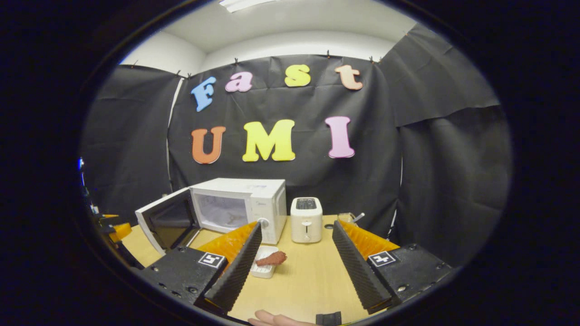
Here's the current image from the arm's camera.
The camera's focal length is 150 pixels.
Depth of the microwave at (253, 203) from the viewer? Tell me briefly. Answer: 19 inches from the camera.
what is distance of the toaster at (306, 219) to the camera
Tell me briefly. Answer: Roughly 20 inches.
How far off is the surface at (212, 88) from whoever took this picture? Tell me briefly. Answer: Roughly 36 inches from the viewpoint.
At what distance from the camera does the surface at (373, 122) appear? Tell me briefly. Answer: 33 inches, roughly.
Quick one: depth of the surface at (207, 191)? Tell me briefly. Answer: It's about 21 inches away.
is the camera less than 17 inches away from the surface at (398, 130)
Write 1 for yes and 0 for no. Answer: 0
